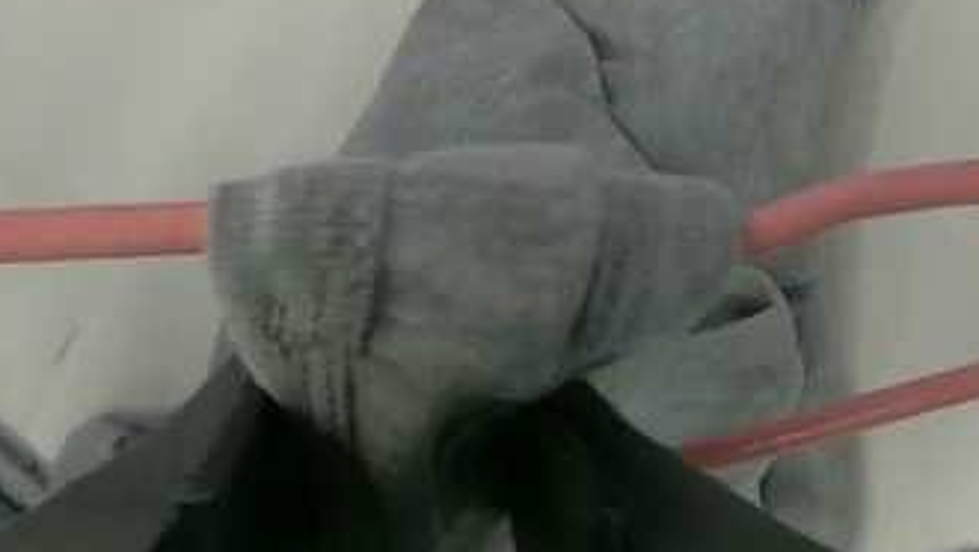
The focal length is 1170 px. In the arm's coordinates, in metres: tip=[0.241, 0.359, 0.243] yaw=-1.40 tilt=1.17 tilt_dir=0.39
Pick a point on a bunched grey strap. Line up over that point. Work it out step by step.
Bunched grey strap: at (458, 274)
Spot straight below the gripper: (395, 363)
Error right in the picture: about 0.023 m
Error up in the picture: about 0.004 m
Picture right, in the arm's axes = (cos(yaw), sin(yaw)) = (cos(-1.40), sin(-1.40)) = (0.170, -0.985)
Picture up, in the arm's axes = (-sin(yaw), cos(yaw)) = (0.985, 0.170)
Move = error right * picture right + error up * picture up = 0.023 * (0.170, -0.985) + 0.004 * (0.985, 0.170) = (0.008, -0.022) m
Goal = tip + move = (0.241, 0.359) + (0.008, -0.022) = (0.249, 0.337) m
Length of the move = sqrt(0.008^2 + (-0.022)^2) = 0.023 m
Lined up before moving (within 0.02 m)? 0.023 >= 0.02, so no
